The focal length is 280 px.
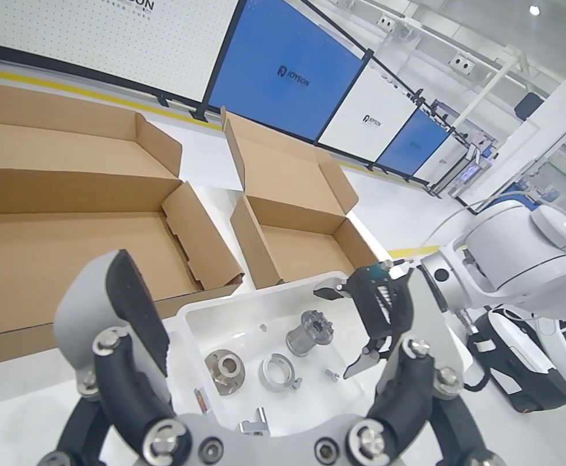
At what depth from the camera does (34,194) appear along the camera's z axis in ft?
1.114

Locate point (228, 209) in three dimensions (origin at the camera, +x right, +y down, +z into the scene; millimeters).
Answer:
(-119, -52, 612)

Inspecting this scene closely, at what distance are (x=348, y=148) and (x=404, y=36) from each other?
339.6 cm

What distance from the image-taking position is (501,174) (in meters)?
3.905

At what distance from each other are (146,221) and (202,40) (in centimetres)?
160.1

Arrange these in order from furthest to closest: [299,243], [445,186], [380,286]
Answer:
[445,186] > [299,243] > [380,286]

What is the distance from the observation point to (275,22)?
1680 mm

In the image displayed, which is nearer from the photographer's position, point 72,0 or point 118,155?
point 118,155

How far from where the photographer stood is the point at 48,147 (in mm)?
403

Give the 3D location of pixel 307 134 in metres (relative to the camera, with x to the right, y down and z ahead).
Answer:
(0.198, -0.807, 2.377)

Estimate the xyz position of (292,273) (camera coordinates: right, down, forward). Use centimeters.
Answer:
(2.0, 8.3, 56.0)

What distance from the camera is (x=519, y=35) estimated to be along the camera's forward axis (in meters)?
3.828

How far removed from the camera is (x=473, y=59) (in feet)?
13.640

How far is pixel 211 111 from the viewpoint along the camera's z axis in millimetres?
1908

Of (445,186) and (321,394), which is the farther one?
(445,186)

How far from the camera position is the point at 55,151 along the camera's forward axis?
405 millimetres

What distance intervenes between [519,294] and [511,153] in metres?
4.582

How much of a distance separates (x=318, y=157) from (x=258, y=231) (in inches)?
16.86

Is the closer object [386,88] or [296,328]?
[296,328]

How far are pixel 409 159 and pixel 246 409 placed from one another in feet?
11.665

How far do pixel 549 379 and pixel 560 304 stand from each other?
5.724ft

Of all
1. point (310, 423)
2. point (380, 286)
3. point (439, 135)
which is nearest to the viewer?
point (380, 286)

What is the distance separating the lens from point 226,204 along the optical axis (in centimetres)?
62.6
